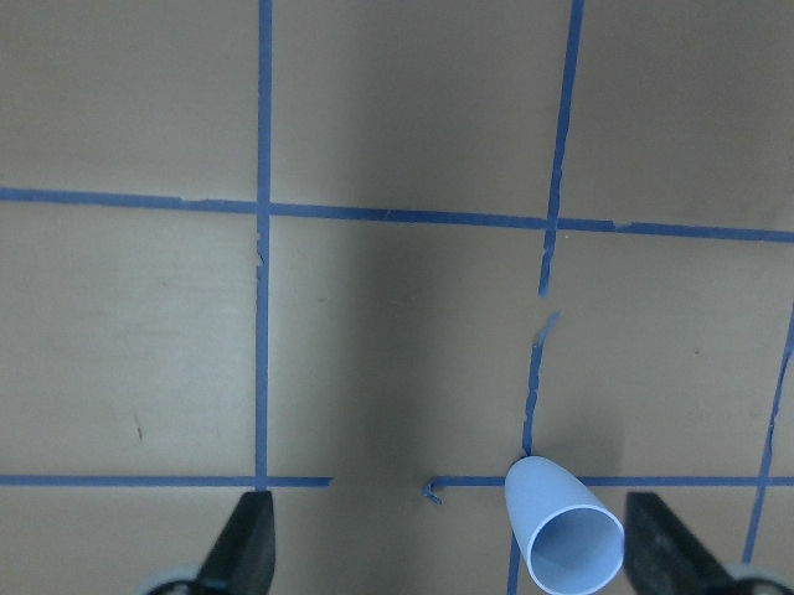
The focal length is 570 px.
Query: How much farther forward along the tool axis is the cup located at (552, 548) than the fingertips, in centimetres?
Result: 30.9
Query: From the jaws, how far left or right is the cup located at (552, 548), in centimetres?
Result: 11.7 right
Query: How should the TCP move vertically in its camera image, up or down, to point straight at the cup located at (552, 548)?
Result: down
